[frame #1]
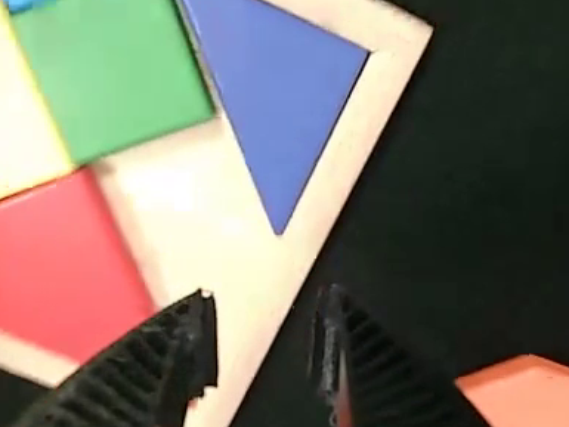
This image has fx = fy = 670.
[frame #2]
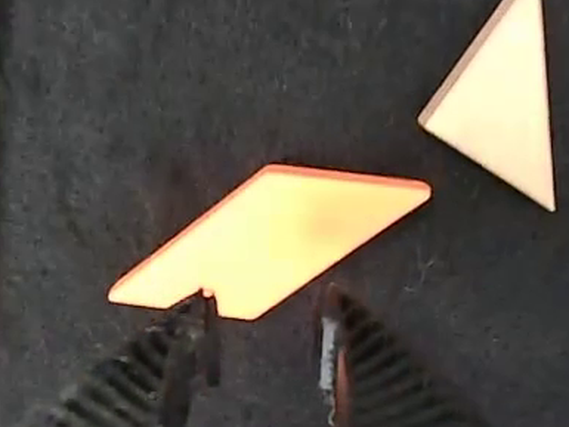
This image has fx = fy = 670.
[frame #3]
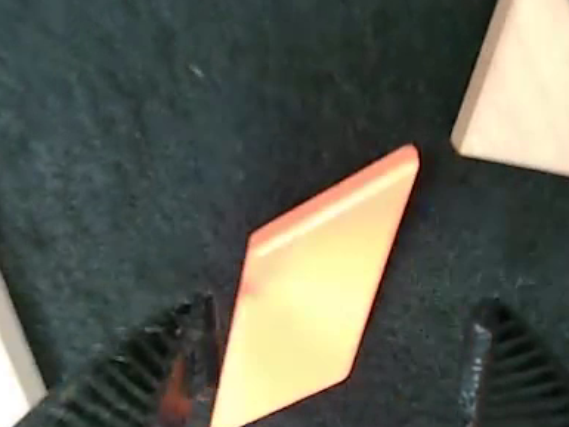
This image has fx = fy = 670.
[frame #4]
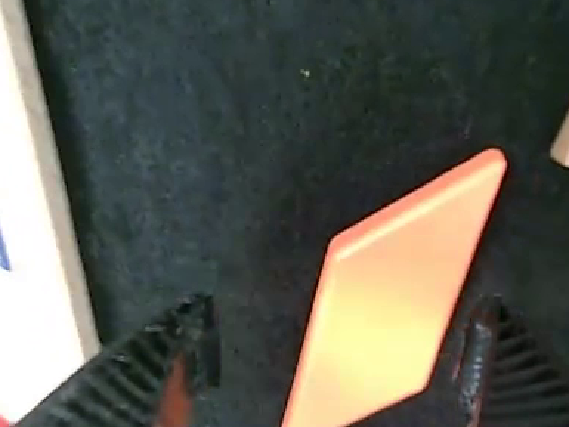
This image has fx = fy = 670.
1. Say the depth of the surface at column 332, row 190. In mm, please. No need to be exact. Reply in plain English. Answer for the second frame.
Roughly 140 mm.
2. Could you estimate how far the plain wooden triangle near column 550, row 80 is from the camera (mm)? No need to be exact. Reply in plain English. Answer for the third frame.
Roughly 110 mm.
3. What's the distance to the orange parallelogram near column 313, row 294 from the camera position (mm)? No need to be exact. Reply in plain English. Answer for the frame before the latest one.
I'd estimate 128 mm.
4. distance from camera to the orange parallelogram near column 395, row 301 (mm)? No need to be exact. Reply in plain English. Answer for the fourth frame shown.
It's 129 mm away.
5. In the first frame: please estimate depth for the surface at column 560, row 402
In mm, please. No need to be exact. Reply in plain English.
Around 175 mm.
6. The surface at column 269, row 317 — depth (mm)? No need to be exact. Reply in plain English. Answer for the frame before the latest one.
About 131 mm.
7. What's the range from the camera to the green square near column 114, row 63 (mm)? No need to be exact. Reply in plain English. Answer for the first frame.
Depth: 157 mm.
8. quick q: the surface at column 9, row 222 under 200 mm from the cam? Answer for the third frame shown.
yep
